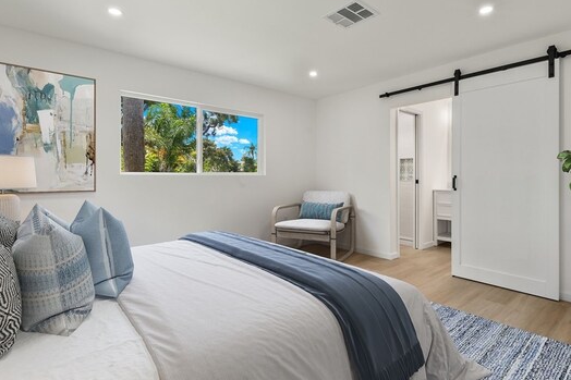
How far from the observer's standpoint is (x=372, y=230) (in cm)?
428

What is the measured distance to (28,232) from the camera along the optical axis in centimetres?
124

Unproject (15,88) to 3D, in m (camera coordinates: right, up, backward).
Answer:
(-2.27, 0.87, -2.74)

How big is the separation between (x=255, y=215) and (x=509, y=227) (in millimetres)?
3025

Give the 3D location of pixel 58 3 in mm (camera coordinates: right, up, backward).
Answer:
(-1656, 1375, -2318)

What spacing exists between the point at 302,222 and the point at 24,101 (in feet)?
10.0

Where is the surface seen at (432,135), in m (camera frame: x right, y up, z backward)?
(2.43, 0.90, -4.81)

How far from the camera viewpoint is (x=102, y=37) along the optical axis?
2.86 meters

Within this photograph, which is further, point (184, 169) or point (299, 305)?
point (184, 169)

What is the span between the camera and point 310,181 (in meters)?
5.03

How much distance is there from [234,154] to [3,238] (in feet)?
10.3

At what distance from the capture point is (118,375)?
91 centimetres

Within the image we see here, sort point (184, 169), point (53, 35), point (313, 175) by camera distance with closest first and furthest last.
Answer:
point (53, 35) < point (184, 169) < point (313, 175)

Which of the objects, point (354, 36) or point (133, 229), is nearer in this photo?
point (354, 36)

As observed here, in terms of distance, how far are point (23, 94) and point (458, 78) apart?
13.7 ft

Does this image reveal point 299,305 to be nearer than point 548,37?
Yes

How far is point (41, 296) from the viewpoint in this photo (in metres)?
1.12

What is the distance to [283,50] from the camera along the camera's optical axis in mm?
3042

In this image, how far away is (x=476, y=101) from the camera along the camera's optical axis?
3.04 m

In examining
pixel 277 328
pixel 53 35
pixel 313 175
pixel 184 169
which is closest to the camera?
pixel 277 328

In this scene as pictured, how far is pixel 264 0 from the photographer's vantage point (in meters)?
2.17

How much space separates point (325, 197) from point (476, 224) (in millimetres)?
2038

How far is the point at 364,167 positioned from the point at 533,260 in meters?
2.22
